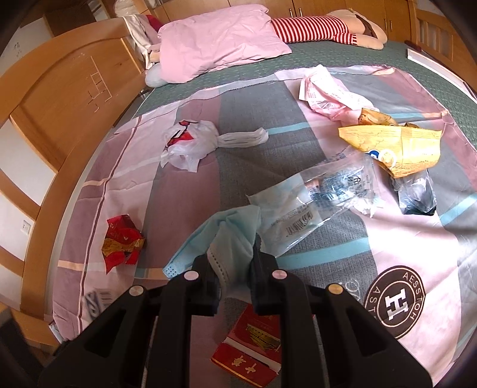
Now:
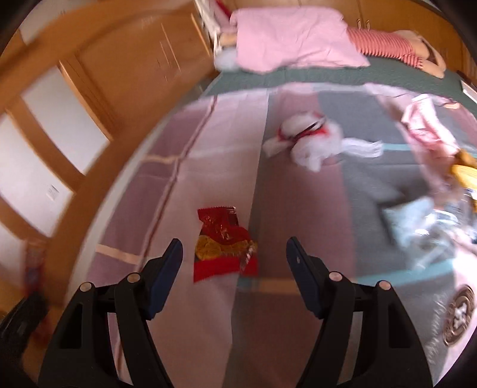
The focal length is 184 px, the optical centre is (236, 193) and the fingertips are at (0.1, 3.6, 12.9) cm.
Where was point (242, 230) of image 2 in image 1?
[135, 231]
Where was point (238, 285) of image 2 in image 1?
[135, 275]
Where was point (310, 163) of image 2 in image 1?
[188, 166]
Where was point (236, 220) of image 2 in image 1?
[132, 224]
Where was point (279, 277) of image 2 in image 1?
[161, 266]
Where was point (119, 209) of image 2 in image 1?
[69, 230]
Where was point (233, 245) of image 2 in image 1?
[131, 244]
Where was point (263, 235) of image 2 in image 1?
[150, 233]
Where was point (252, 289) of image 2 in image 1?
[144, 276]
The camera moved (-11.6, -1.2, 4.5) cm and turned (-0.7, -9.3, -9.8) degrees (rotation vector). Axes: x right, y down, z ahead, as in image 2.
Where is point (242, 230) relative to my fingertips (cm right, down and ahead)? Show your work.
In image 1: (135, 231)
Lens distortion: too large to triangulate
Depth ≈ 19.4 cm
Right of the camera = (x - centre x) · depth / focal length = (242 - 236) · 19.4 / 184 = 0.6 cm
Down from the camera = (y - centre y) · depth / focal length = (230 - 193) · 19.4 / 184 = 3.9 cm
From the fingertips = (right, down, depth) - fingertips = (0.6, 3.9, 19.4) - (0.1, 3.6, 12.9) = (0.5, 0.3, 6.5) cm
If I closed now, would that point be between the fingertips? no
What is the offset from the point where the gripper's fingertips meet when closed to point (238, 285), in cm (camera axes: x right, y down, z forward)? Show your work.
In image 1: (135, 275)
Lens distortion: too large to triangulate
Depth ≈ 17.4 cm
Right of the camera ≈ 0.2 cm
Down from the camera ≈ 9.6 cm
From the fingertips = (right, down, depth) - fingertips = (0.2, 9.6, 17.4) - (0.1, 3.6, 12.9) = (0.1, 6.0, 4.5) cm
If I closed now, would that point be between the fingertips? no
